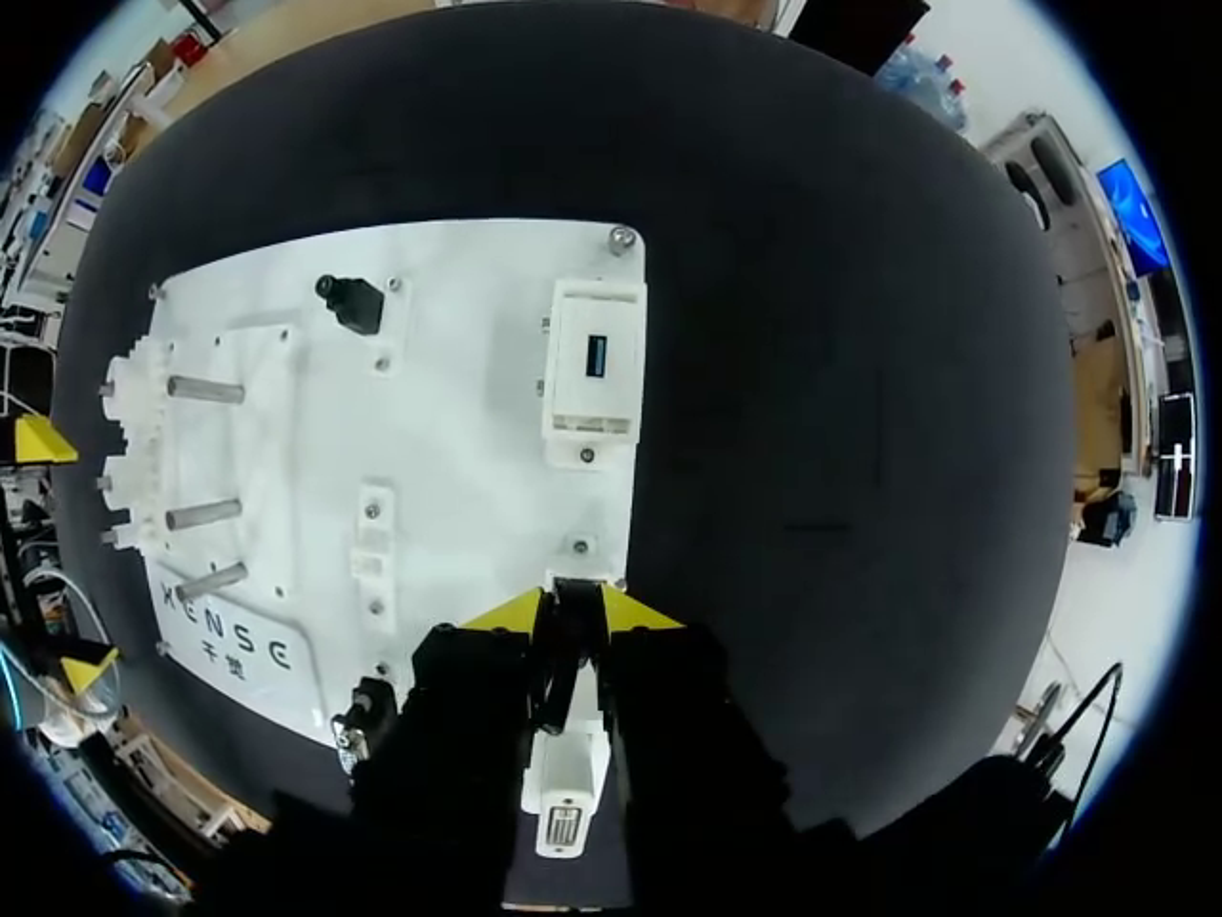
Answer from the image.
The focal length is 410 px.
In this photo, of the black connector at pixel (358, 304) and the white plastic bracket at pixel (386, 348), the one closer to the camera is the black connector.
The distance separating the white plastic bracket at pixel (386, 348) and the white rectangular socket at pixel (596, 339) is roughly 7.9 cm.
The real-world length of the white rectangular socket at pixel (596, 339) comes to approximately 6.0 cm.
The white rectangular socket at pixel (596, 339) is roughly 2.8 cm across.
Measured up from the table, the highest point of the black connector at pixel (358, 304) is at 5.1 cm.
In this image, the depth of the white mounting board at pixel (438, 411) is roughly 13.5 cm.
